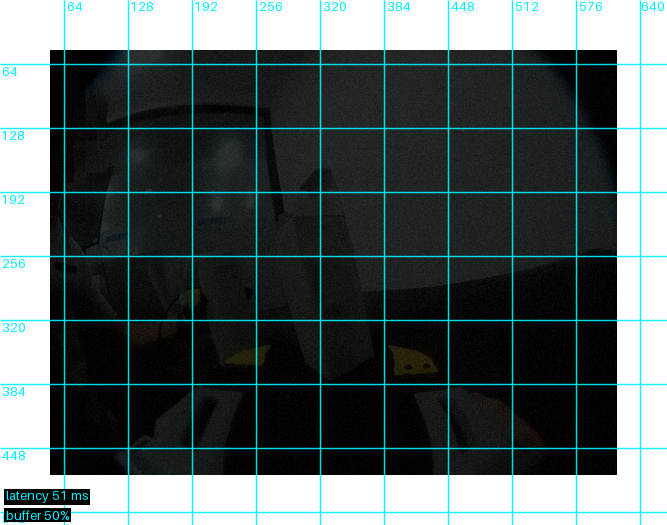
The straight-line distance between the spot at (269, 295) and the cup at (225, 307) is 35.2 inches.
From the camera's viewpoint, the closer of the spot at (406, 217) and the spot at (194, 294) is the spot at (194, 294).
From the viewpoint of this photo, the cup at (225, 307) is 7.6 inches away.
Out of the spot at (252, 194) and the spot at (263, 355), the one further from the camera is the spot at (252, 194).
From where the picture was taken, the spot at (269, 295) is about 41.0 inches away.
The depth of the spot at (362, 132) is 23.3 inches.
